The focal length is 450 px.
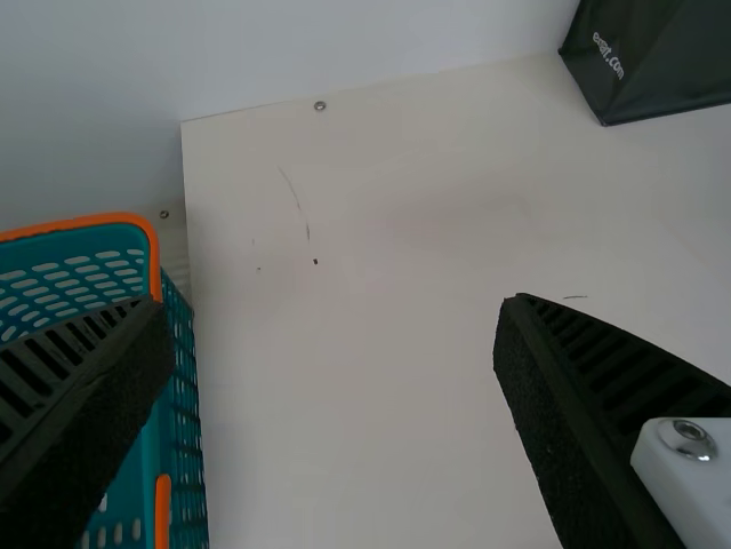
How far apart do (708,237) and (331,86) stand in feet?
1.464

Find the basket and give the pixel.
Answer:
[182, 378]

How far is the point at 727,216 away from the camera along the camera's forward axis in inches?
18.12

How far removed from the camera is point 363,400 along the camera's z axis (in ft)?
1.303

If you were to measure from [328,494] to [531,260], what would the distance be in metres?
0.290

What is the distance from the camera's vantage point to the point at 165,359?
0.111 metres

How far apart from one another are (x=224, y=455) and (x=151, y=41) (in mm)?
404

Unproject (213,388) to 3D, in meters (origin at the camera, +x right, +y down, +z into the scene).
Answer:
(-0.140, 0.111, 0.407)

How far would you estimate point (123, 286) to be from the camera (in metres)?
0.528

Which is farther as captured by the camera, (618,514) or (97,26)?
(97,26)

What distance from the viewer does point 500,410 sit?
1.277 ft

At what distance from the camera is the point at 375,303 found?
0.435 meters

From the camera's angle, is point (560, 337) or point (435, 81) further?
point (435, 81)

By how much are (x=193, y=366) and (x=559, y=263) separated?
37.5 cm

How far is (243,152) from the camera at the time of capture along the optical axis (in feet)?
1.695

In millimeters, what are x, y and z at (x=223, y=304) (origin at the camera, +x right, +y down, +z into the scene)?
(-141, 37, 440)

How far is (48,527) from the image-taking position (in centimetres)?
6.9

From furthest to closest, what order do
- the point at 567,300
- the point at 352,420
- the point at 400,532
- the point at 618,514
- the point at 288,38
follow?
the point at 288,38 → the point at 567,300 → the point at 352,420 → the point at 400,532 → the point at 618,514
